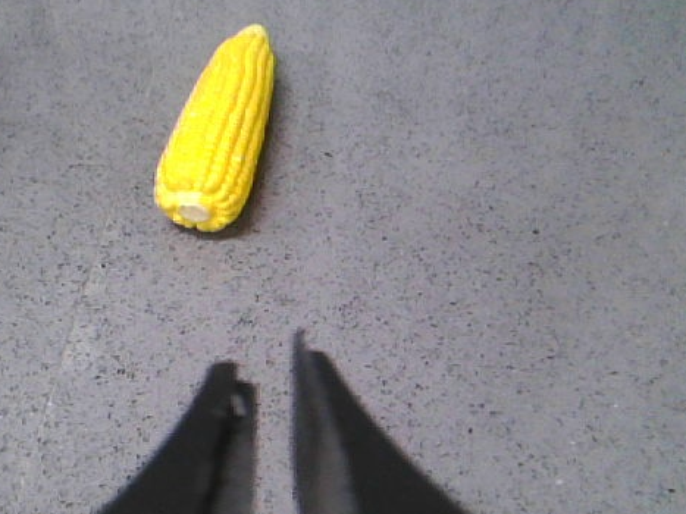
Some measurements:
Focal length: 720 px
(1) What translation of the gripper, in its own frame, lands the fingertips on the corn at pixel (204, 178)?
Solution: 3.1 cm to the left, 4.2 cm down and 25.3 cm forward
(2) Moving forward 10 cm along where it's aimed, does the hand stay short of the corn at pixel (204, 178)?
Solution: yes
